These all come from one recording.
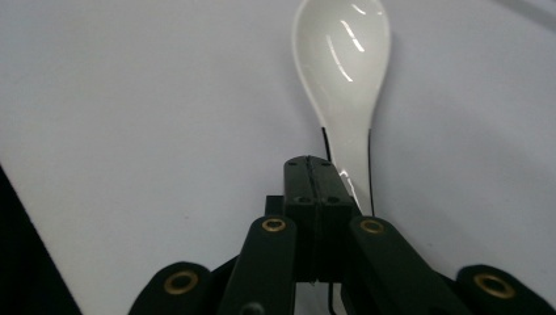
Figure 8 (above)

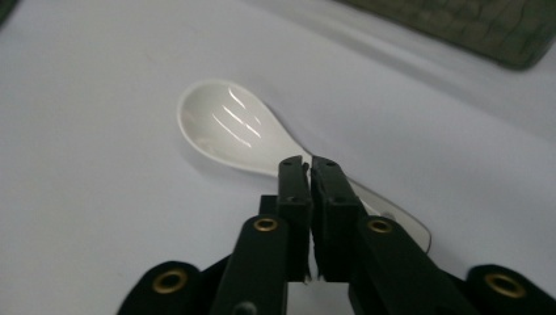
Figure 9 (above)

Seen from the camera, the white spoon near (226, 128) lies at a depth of 157mm.
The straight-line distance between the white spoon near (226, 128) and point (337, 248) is 102mm.
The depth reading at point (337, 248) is 74mm.
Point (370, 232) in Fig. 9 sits 66mm from the camera.
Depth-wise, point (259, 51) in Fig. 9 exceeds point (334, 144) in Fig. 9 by 39mm.
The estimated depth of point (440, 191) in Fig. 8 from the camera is 110mm.
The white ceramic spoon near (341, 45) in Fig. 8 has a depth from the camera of 117mm.
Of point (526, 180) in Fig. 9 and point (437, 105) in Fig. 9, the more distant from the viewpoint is point (437, 105) in Fig. 9.
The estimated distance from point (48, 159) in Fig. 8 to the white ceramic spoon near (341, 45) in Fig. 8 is 148mm.
